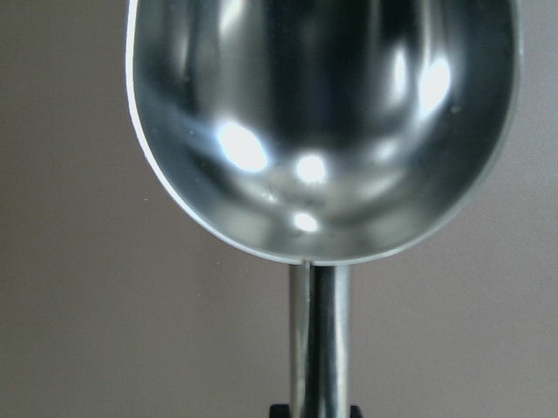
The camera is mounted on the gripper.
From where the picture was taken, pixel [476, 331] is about 282 mm away.
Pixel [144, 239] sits 263 mm from the camera.
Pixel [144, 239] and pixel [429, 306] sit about 198 mm from each other.
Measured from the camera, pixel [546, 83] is 265 mm away.
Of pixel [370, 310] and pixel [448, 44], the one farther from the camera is pixel [370, 310].
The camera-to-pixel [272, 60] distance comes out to 144 mm.
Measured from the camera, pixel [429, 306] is 278 mm away.
